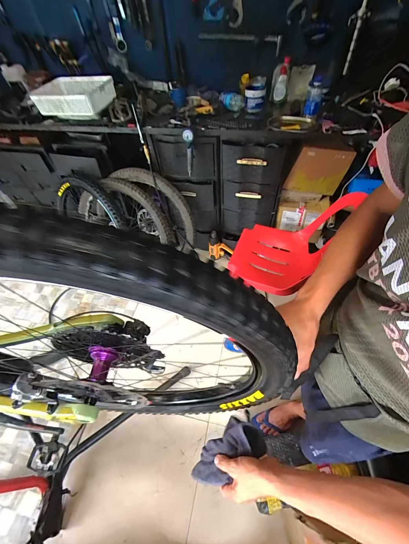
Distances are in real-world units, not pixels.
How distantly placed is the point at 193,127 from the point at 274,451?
1363mm

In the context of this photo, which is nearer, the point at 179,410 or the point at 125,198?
the point at 179,410

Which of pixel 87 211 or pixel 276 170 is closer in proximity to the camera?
pixel 276 170

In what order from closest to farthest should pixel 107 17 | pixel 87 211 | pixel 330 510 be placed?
pixel 330 510 < pixel 107 17 < pixel 87 211

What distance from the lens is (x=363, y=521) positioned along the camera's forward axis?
0.307 meters

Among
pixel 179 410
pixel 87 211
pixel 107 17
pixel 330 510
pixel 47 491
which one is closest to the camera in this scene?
pixel 330 510

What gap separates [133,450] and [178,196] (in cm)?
125.5

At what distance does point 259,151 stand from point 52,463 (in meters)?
1.314

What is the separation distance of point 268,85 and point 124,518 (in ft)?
6.465

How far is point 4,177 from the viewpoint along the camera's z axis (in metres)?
1.708

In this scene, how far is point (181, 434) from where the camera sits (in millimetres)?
1123

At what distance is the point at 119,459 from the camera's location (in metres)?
1.062

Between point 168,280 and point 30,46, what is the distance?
192.8 centimetres

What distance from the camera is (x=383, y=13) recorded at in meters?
0.920

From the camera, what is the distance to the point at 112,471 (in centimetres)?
104.3

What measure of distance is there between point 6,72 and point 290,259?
1.967 m

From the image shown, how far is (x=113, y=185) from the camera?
4.402ft

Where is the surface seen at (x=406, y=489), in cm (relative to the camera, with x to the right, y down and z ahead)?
(26.5, 28.5, 31.5)

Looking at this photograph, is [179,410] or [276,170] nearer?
[179,410]

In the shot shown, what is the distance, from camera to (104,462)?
3.470 ft

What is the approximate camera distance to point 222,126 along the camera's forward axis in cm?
107.3

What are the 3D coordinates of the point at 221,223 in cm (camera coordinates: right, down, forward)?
(10.5, -30.5, 150.8)

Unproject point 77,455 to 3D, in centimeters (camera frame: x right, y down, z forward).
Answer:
(-55.4, 80.1, 104.7)
